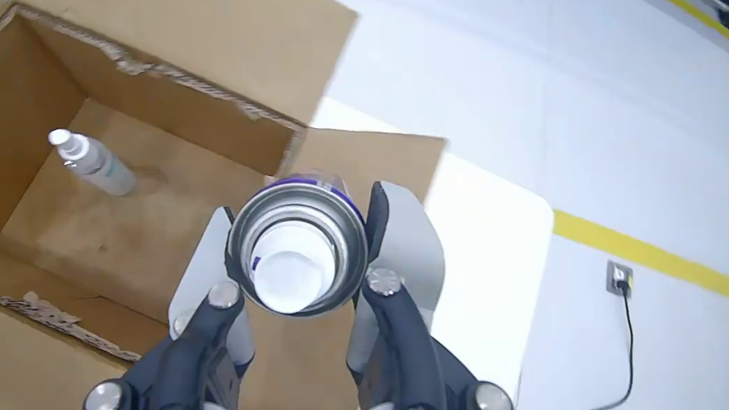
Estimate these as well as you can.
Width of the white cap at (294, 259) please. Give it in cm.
2.3 centimetres.

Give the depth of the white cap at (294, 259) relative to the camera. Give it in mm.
84 millimetres.

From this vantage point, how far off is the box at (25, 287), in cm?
29.6 centimetres.

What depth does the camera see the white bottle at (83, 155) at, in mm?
305 millimetres.

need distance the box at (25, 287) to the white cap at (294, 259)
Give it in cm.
33.8 centimetres.

